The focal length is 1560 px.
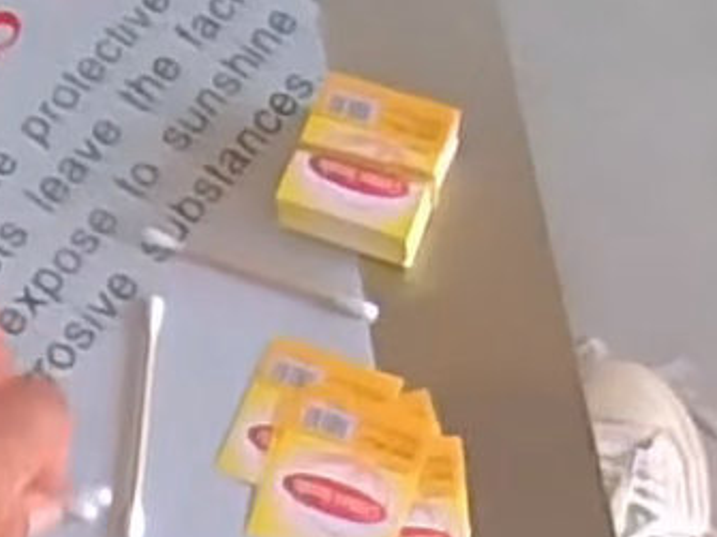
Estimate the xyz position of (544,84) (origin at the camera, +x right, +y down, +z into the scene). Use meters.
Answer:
(0.123, -0.122, 1.048)

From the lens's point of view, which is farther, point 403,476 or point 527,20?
point 527,20

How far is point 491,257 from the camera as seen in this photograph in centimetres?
45.5

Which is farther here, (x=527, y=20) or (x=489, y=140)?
(x=527, y=20)

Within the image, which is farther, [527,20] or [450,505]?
[527,20]

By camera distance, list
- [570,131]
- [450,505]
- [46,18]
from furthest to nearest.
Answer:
1. [570,131]
2. [46,18]
3. [450,505]

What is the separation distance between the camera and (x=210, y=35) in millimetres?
487

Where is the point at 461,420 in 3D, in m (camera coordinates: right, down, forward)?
(0.028, 0.042, 0.434)

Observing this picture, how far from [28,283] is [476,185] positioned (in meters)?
0.134

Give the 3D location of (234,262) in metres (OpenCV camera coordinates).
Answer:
(-0.036, -0.002, 0.452)

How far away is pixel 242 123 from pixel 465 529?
5.53 inches

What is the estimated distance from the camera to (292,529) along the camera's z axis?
419 millimetres

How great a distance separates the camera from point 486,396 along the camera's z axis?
1.433 feet

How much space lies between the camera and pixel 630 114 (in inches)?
40.85

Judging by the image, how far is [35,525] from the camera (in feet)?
1.353

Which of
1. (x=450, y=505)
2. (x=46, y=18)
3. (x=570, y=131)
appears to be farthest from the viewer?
(x=570, y=131)

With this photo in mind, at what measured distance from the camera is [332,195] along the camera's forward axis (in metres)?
0.439

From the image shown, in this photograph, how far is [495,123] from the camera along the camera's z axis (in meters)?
0.465

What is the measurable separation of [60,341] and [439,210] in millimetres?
117

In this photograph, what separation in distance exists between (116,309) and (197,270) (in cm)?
2.6

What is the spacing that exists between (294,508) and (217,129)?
121mm

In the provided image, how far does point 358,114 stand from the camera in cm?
44.7
